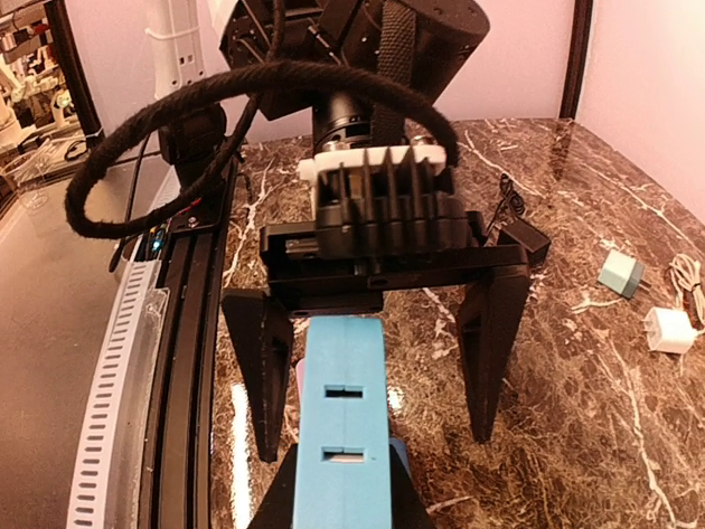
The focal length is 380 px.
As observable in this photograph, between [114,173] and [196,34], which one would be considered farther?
[114,173]

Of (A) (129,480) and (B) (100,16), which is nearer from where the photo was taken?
(A) (129,480)

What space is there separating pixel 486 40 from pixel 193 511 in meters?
0.840

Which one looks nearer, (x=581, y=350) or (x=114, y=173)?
(x=581, y=350)

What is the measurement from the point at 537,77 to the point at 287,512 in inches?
35.31

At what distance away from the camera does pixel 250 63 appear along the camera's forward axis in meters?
0.189

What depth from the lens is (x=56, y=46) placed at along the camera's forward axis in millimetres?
462

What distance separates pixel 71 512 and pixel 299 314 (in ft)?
0.846

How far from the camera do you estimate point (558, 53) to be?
0.675m

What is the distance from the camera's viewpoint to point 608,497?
8.00 inches

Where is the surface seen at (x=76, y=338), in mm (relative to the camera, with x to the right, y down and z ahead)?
(-295, 79, 333)

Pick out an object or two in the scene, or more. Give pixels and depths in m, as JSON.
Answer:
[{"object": "plug", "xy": [622, 273], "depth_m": 0.334}]

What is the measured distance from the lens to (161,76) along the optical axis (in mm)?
358

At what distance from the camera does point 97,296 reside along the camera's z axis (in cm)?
37.8

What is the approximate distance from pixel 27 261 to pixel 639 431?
0.775 meters

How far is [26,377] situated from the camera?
0.957 feet

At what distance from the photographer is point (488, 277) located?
0.150m

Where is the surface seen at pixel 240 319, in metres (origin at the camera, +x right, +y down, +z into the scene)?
(-0.046, 0.022, 0.152)
